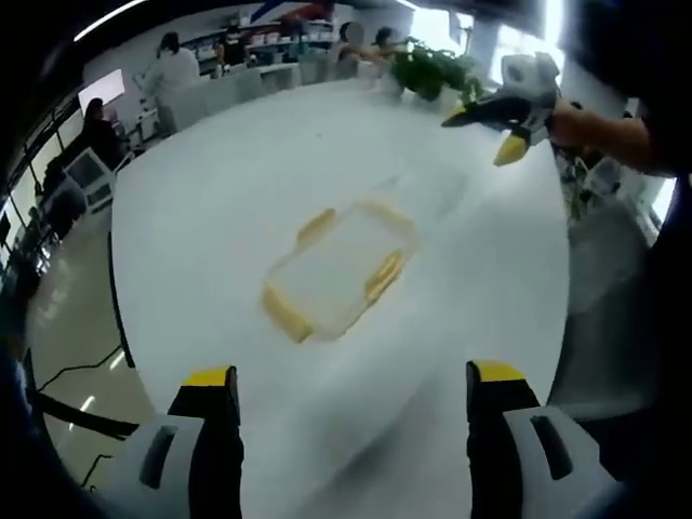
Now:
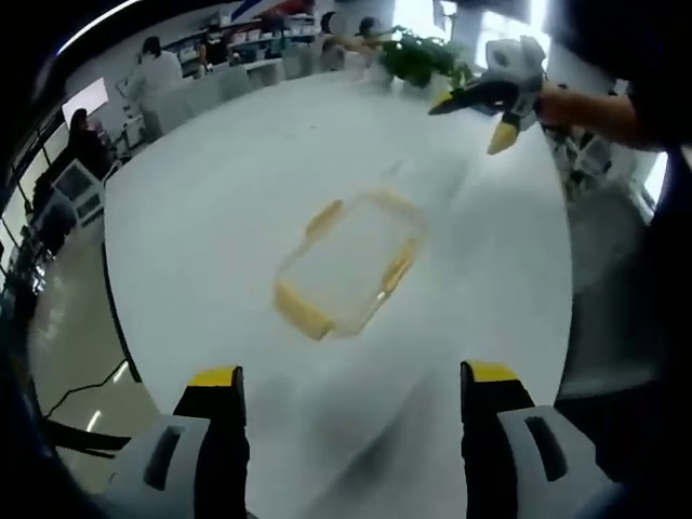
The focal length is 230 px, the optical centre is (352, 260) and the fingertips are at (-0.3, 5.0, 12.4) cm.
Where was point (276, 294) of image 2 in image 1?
[264, 297]
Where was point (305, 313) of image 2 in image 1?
[290, 316]
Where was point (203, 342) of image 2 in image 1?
[196, 338]
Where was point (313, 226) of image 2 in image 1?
[305, 232]
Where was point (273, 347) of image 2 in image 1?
[258, 347]
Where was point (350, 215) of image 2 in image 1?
[343, 223]
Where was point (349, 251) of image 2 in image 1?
[338, 258]
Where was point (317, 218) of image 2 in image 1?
[309, 225]
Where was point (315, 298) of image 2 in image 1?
[300, 302]
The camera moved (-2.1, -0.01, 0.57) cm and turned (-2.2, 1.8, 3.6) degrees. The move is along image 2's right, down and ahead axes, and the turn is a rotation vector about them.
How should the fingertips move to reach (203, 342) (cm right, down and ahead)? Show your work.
Match in image 1: (196, 338)
Lens distortion: too large to triangulate
Depth ≈ 19.0 cm
Right of the camera ≈ -15.4 cm
Down from the camera ≈ 8.5 cm
From the fingertips = (right, down, depth) - fingertips = (-15.4, 8.5, 19.0) - (-0.3, 5.0, 12.4) = (-15.1, 3.5, 6.6) cm
Would the fingertips close on that exact spot? no
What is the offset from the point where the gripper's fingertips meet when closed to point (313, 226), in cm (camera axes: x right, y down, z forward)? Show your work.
Match in image 1: (305, 232)
Lens distortion: small
Without the rotation = (305, 232) rotated by (2.2, -1.8, -3.6) degrees = (295, 226)
Disparity in x = 295 - 313 = -18 px
Pixels from centre = 295 - 352 = -57 px
Depth = (focal length * move right - pixels from centre * move ahead) / disparity = (230 * (-2.1) - (-57) * 0.57) / (-18) = (-483 - (-32.49)) / (-18) = -450.51 / (-18) = 25.0 cm
Right of the camera ≈ -4.4 cm
Down from the camera ≈ -3.7 cm
From the fingertips = (right, down, depth) - fingertips = (-4.4, -3.7, 25.0) - (-0.3, 5.0, 12.4) = (-4.1, -8.7, 12.6) cm
Would the fingertips close on that exact spot? no
